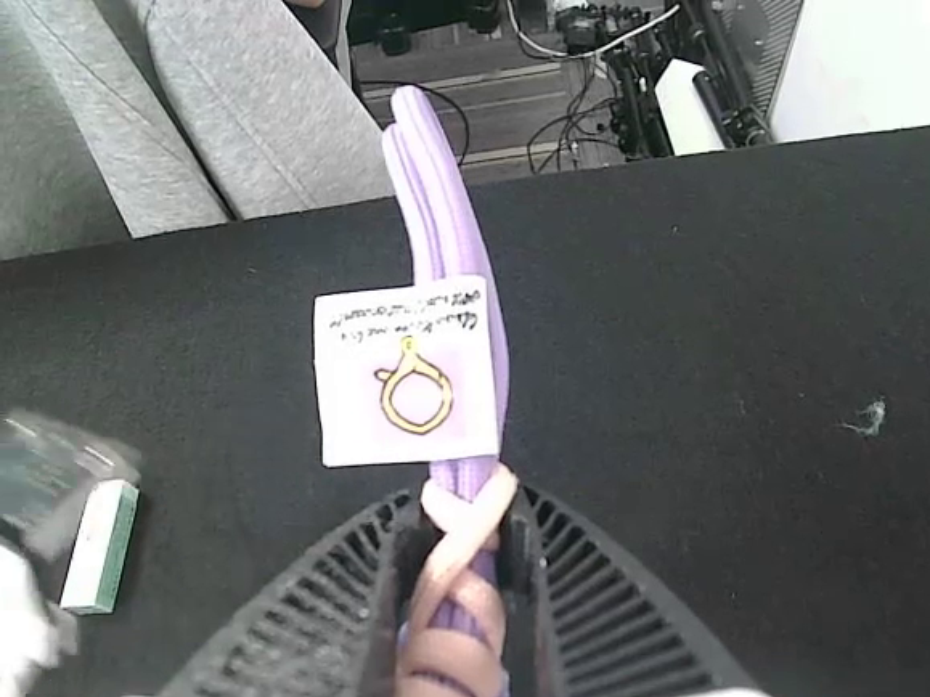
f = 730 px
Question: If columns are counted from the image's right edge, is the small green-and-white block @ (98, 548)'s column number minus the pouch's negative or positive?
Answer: Positive

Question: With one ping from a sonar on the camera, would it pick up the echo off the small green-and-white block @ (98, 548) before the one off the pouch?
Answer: No

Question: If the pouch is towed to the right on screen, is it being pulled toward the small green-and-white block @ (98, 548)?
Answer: No

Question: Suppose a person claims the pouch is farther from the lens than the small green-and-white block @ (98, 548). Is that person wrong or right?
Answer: Wrong

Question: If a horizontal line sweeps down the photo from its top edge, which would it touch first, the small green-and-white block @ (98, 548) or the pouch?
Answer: The pouch

